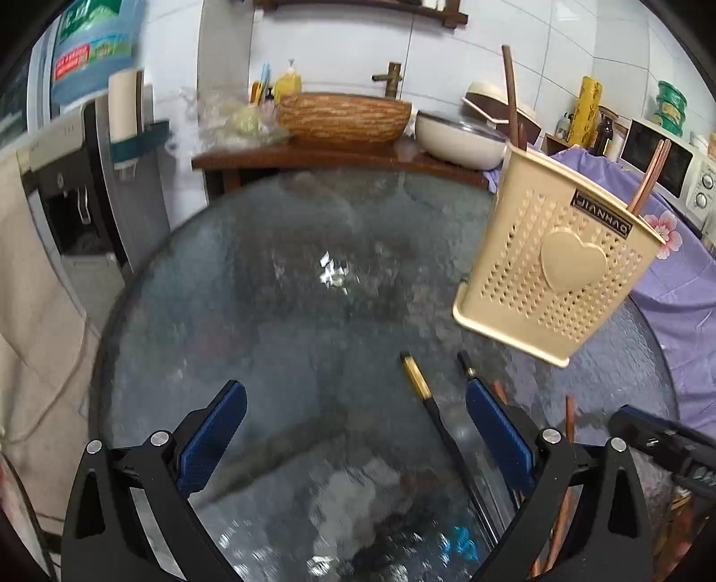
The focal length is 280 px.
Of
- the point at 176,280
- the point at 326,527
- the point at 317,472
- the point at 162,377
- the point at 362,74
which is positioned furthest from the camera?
the point at 362,74

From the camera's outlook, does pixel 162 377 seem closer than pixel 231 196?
Yes

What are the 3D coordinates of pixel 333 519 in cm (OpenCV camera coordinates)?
(-1.4, 12.4, 11.9)

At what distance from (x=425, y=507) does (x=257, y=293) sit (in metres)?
0.218

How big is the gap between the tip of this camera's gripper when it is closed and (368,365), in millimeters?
71

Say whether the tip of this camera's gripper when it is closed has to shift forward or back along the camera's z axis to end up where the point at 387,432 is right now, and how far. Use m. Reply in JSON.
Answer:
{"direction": "forward", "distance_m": 0.033}

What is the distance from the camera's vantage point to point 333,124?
1.868 feet

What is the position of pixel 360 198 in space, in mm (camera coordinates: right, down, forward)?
(5, -161, 412)

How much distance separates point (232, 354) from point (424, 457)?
0.509 ft

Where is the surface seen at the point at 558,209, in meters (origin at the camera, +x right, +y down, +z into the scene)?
(0.131, -0.060, 0.136)

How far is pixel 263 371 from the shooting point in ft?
0.608

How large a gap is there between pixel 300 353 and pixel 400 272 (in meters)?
0.139

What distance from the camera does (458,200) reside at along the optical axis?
0.473m

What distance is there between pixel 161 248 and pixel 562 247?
0.408 meters

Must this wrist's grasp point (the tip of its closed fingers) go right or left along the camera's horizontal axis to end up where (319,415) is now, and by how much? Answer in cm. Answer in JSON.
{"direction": "left", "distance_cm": 2.5}

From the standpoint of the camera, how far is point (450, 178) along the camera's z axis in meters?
0.573

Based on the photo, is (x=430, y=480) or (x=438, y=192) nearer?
(x=430, y=480)

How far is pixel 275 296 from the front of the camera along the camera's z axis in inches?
9.48

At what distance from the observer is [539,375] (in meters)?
0.202

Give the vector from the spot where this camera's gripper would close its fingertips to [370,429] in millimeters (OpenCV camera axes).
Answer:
(9, 48, 34)

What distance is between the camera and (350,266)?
0.926ft

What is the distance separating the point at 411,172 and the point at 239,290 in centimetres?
47.9

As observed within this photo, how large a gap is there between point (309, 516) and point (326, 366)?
107mm

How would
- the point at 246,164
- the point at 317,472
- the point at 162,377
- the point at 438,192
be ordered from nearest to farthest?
the point at 317,472, the point at 162,377, the point at 438,192, the point at 246,164

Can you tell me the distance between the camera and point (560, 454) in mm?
53

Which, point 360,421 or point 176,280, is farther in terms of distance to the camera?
point 176,280

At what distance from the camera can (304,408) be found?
17.0 centimetres
